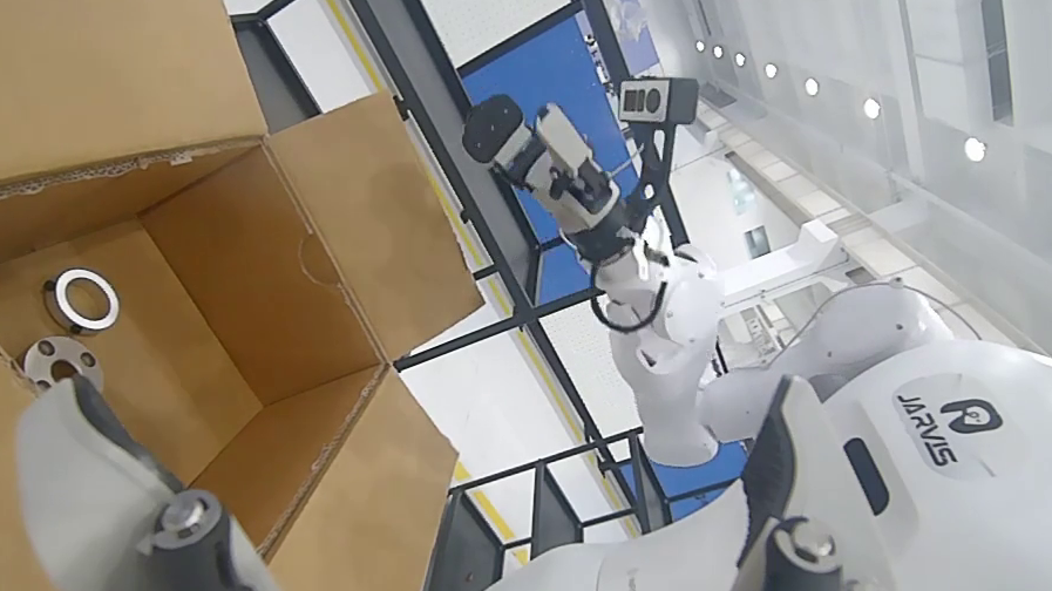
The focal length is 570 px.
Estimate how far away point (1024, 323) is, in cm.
445.3
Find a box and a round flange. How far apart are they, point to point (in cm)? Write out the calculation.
Box: at (49, 106), depth ≈ 26.8 cm
Round flange: at (54, 291), depth ≈ 39.1 cm
Difference across the image ≈ 12.3 cm
Depth difference = 39.1 - 26.8 = 12.3 cm
Straight-line distance = √(difference across the image² + depth difference²) = √(12.3² + 12.3²) = 17.4 cm
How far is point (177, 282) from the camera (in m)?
0.524
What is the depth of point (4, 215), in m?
0.271
